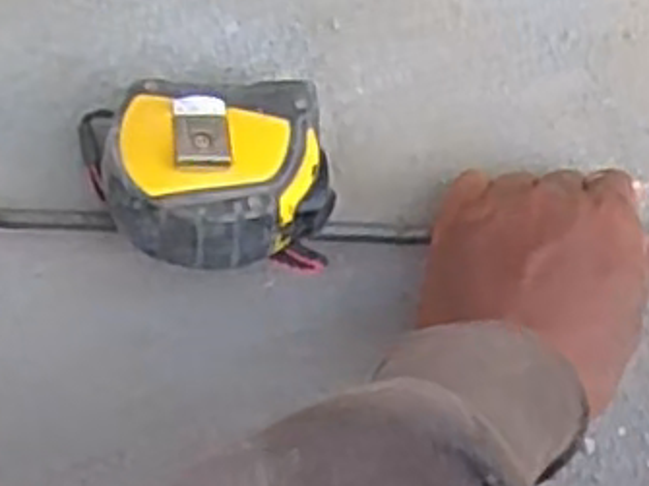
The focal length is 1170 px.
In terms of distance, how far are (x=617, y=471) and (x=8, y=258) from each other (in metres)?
0.252

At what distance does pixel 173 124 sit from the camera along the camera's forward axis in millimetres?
406

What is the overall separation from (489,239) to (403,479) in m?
0.118

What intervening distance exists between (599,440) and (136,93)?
0.743ft

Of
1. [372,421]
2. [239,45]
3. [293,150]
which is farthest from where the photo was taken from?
[239,45]

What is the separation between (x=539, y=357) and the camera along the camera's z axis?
0.364 meters

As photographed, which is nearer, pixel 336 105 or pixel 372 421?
pixel 372 421

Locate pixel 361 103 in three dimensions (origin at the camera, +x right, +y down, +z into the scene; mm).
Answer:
(14, -55, 463)

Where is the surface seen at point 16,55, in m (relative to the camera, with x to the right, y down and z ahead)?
(-0.117, -0.071, 0.441)

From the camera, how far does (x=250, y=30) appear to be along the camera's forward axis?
46.1 centimetres

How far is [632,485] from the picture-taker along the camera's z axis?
0.471 metres

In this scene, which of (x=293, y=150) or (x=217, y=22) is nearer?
(x=293, y=150)

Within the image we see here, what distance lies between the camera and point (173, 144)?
40.0 centimetres

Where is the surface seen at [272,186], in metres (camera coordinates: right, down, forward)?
(-0.018, -0.019, 0.402)

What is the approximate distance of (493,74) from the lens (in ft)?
1.562

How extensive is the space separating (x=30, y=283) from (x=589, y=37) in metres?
0.245

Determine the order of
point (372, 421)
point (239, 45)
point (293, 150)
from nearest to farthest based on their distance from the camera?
point (372, 421) → point (293, 150) → point (239, 45)

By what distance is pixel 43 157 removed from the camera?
43.7cm

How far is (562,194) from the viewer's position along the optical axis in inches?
16.24

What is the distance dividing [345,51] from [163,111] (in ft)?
0.294

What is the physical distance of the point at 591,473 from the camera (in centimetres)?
46.8

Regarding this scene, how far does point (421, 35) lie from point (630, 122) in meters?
0.092

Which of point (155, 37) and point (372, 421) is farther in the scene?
point (155, 37)
